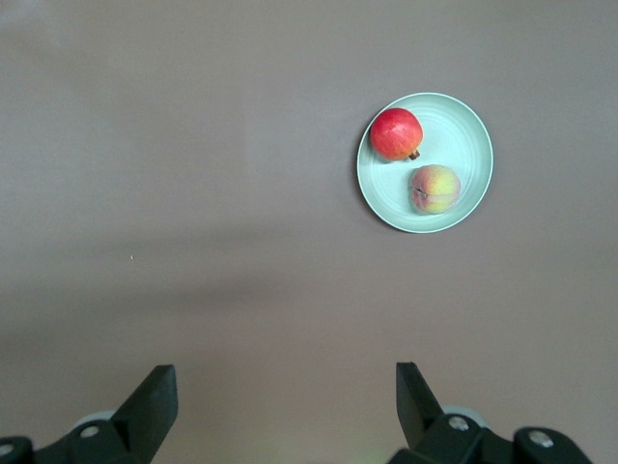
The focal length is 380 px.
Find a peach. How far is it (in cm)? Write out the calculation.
Location: (435, 183)
Endpoints: (435, 164), (435, 214)
Apparent size = 214 - 164 = 50 px
Actual size ~ 7.7 cm
Distance = focal length * actual size / apparent size = 380 * 7.7 / 50 = 58.5 cm
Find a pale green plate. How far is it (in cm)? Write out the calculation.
Location: (456, 142)
Endpoints: (425, 93), (425, 232)
Apparent size = 232 - 93 = 139 px
Actual size ~ 22.4 cm
Distance = focal length * actual size / apparent size = 380 * 22.4 / 139 = 61.2 cm
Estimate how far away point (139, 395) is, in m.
0.123
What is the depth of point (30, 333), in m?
0.639
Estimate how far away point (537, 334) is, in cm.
67.5
